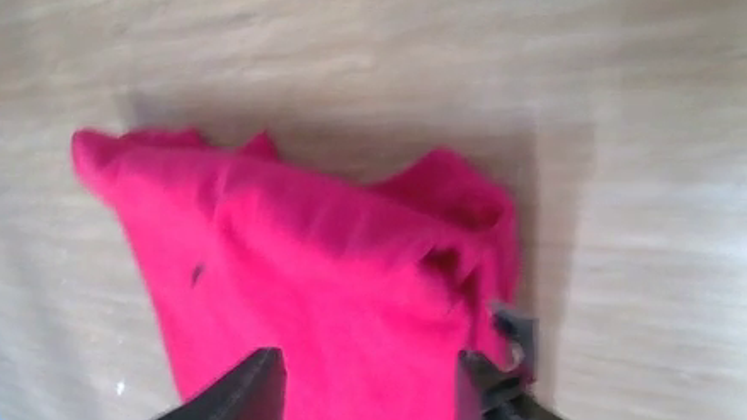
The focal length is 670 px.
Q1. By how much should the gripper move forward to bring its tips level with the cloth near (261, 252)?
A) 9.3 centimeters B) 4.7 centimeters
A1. A

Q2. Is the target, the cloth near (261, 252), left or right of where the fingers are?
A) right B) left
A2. B

